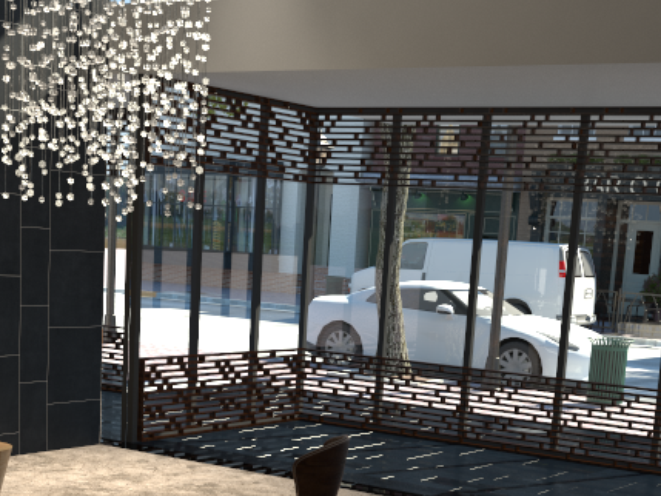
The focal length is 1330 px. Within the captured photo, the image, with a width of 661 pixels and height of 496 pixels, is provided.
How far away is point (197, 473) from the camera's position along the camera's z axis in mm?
9212

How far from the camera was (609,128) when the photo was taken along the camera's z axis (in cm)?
1072

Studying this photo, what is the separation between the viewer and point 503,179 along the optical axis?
11304mm

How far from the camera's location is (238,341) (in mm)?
11624

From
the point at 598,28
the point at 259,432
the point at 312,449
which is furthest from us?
the point at 259,432

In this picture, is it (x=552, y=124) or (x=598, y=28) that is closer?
(x=598, y=28)

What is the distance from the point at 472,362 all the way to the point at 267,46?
329 cm

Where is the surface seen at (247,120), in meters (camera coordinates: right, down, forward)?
(-0.69, -1.01, 11.43)

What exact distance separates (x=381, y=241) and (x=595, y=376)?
2.33 meters

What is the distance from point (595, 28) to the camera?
8.42m

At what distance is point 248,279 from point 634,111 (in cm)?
347

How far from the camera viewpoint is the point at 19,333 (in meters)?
9.52

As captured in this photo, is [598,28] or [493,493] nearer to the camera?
[598,28]

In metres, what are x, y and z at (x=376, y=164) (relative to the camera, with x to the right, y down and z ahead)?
(0.40, -0.70, 12.00)

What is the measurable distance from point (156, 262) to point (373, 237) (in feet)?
7.16

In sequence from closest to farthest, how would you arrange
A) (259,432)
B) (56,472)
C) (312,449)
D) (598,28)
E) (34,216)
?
(598,28) → (56,472) → (34,216) → (312,449) → (259,432)

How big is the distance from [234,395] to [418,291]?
183 cm

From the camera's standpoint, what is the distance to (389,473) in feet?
31.9

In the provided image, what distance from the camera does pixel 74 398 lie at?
10.00 m

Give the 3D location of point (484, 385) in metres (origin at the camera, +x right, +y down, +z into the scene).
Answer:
(1.31, 1.17, 11.33)

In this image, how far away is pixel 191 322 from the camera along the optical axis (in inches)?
435

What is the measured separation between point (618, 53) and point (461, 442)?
414cm

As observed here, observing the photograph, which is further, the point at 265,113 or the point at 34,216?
the point at 265,113
